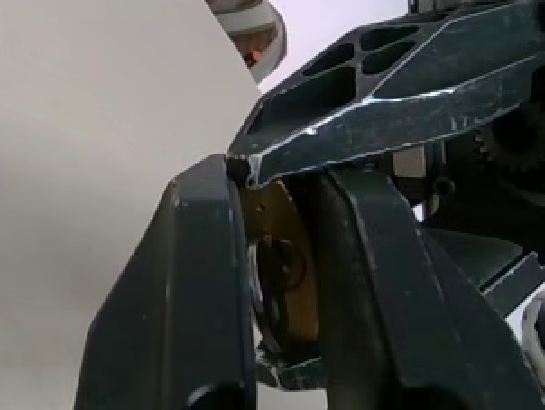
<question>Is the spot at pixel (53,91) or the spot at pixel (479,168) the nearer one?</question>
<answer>spot at pixel (479,168)</answer>
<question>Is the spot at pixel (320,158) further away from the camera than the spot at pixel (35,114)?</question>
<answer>no</answer>
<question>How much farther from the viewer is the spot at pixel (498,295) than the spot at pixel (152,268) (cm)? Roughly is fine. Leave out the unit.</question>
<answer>5</answer>
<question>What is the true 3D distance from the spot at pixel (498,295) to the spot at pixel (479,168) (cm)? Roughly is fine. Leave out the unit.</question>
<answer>3</answer>
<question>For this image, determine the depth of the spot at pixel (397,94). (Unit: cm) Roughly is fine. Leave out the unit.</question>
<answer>9</answer>
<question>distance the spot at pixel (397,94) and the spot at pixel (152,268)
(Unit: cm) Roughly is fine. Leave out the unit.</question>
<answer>4</answer>
